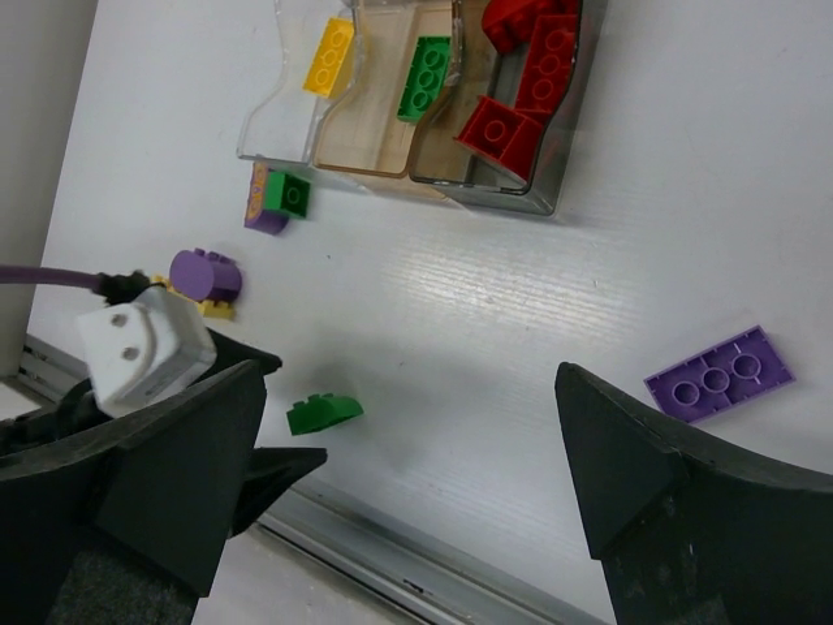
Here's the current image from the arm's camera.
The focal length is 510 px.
Query: Which side of the green lego brick at (430, 65), left or right, should a spoon go if it must sit between the green lego brick at (430, 65) and the purple lego at (738, 370) in the picture?
[a] right
[b] left
Result: a
Query: If the photo were rotated 180 degrees, which side of the purple lego at (738, 370) would the green lego brick at (430, 65) be on, right or left?
[a] right
[b] left
Result: a
Query: If a depth image from this camera shows near things brighter, would the yellow brick at (328, 78) appear brighter than the purple lego at (738, 370)?
[a] no
[b] yes
Result: a
Query: If the arm drove the camera straight at either of the yellow brick at (328, 78) or the purple lego at (738, 370) at the same speed, which would leave more time to stop before impact?
[a] the yellow brick
[b] the purple lego
Result: a
